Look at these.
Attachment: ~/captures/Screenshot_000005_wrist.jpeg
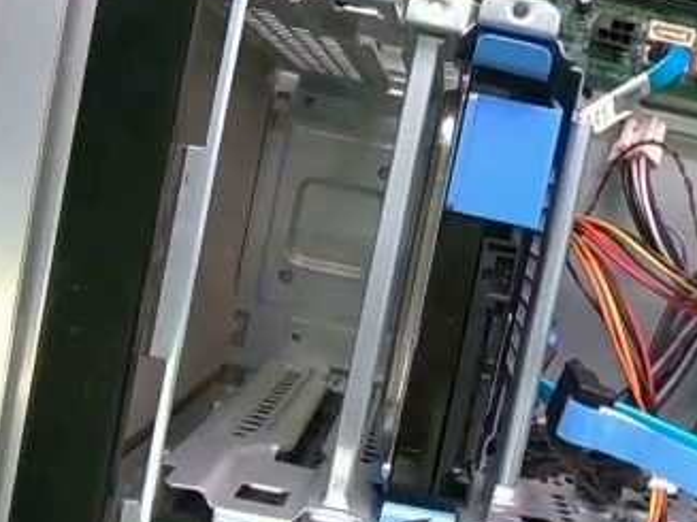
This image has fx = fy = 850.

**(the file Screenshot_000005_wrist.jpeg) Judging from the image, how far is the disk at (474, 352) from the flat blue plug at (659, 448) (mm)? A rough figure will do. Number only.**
50

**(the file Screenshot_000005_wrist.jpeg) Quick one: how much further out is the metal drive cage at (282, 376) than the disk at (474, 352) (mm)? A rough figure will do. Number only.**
131

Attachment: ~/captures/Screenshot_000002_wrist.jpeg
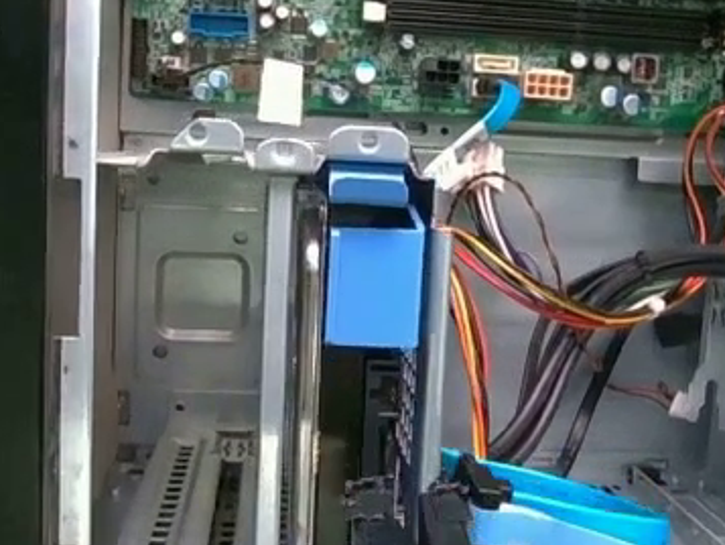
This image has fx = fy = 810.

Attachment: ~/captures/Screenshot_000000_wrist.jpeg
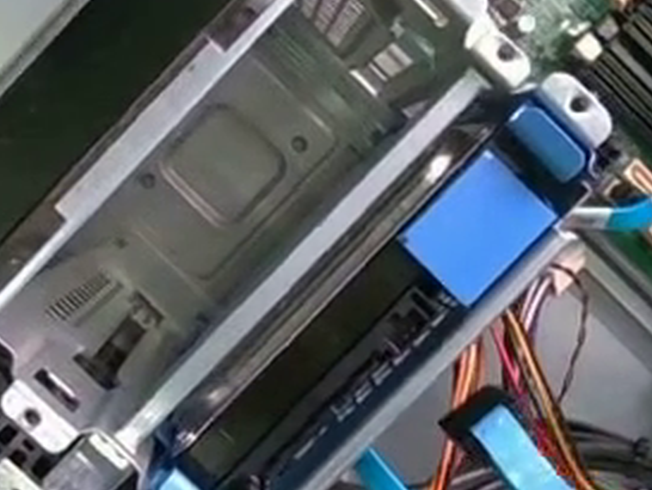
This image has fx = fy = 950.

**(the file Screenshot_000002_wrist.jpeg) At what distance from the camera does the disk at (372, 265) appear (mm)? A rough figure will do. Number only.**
177

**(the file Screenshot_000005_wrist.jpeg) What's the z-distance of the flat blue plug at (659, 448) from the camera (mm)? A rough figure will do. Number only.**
153

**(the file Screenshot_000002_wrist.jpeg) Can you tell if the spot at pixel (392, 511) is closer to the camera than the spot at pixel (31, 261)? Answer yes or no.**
no

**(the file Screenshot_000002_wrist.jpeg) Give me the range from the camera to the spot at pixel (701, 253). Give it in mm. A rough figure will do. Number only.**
279

